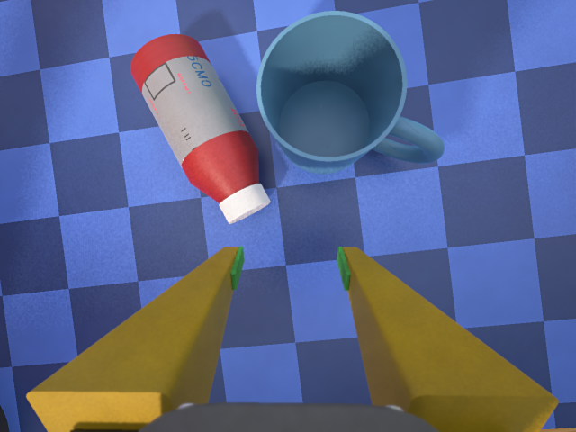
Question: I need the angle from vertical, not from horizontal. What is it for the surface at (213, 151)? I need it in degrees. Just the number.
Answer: 83

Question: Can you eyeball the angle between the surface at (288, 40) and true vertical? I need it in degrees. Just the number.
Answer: 2

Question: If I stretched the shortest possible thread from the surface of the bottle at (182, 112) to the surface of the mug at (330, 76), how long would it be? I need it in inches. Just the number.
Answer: 0.5

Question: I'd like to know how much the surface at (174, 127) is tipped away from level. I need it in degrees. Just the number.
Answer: 28

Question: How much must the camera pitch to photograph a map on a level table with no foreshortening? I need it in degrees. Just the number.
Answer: 5

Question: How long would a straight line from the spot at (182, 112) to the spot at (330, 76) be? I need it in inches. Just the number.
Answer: 4.0

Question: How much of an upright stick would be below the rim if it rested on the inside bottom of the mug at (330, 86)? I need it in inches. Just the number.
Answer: 2.4

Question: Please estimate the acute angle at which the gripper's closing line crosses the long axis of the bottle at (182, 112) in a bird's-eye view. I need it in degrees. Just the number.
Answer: 61

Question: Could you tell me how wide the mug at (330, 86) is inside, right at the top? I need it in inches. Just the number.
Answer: 2.6

